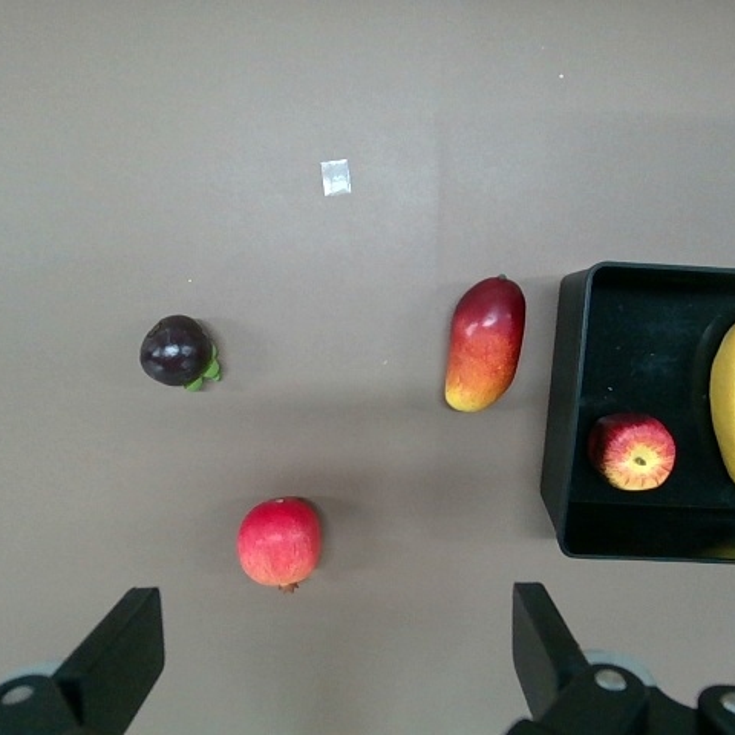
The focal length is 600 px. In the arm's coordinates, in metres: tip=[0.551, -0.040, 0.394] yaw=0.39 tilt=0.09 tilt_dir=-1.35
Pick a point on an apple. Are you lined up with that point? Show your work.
Apple: pixel (630, 444)
Spot straight below the gripper: (373, 363)
Offset right in the image ≈ 0.220 m
Offset up in the image ≈ -0.065 m
Image right, in the arm's axes = (cos(yaw), sin(yaw)) = (cos(0.39), sin(0.39)) = (0.925, 0.380)
Image up, in the arm's axes = (-sin(yaw), cos(yaw)) = (-0.380, 0.925)
Move = offset right × image right + offset up × image up = 0.220 × (0.925, 0.380) + (-0.065) × (-0.380, 0.925) = (0.228, 0.023) m
Goal = tip + move = (0.551, -0.040) + (0.228, 0.023) = (0.779, -0.017) m
Distance to move = √(0.228² + 0.023²) = 0.229 m
Lined up (within 0.02 m)? 0.229 ≥ 0.02, so no
